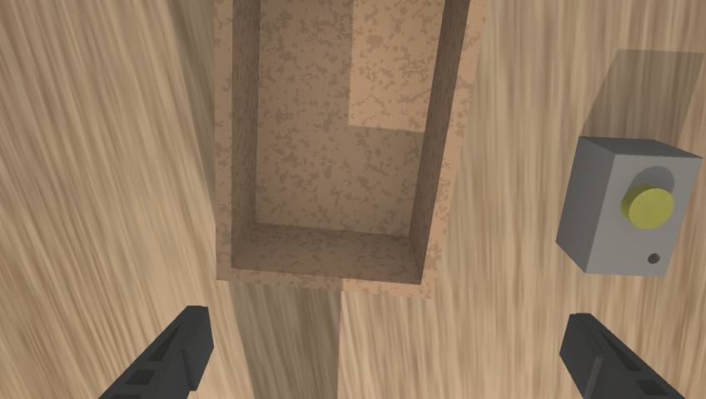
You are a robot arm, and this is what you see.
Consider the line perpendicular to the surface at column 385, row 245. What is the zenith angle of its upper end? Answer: 90°
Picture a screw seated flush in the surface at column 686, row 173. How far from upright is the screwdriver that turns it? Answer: 0°
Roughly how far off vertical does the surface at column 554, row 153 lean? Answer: 90°
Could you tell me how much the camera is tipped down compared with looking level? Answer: 70°
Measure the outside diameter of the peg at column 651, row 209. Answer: 2.2 centimetres
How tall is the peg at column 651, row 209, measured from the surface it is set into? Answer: 0.8 centimetres
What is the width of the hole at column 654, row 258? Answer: 0.7 centimetres
